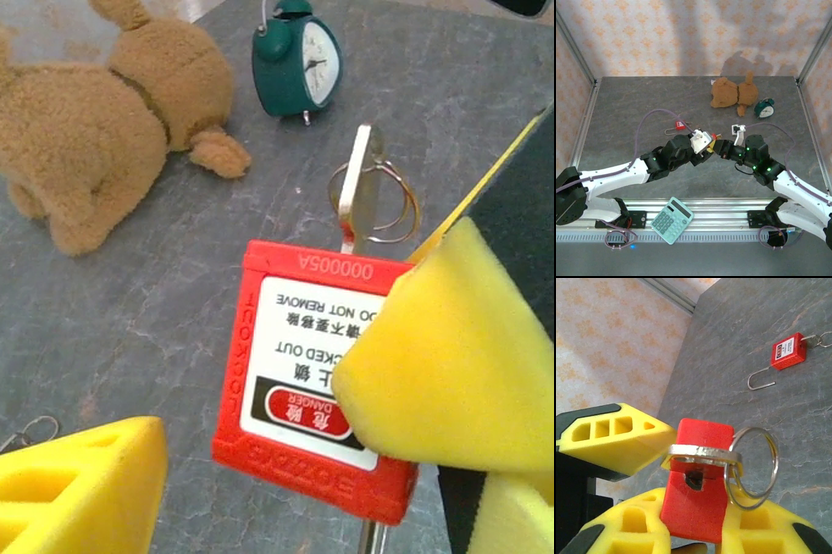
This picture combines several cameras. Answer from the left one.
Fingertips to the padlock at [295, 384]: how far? From the end effector fingertips to the padlock at [295, 384] it is 1.4 centimeters.
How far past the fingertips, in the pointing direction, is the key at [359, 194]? Ignoring sideways offset, the key at [359, 194] is ahead of the fingertips along the approach axis by 2.1 centimeters.
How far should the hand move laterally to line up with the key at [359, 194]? To line the gripper up with the key at [359, 194], it needs to move 1.2 centimeters to the right.
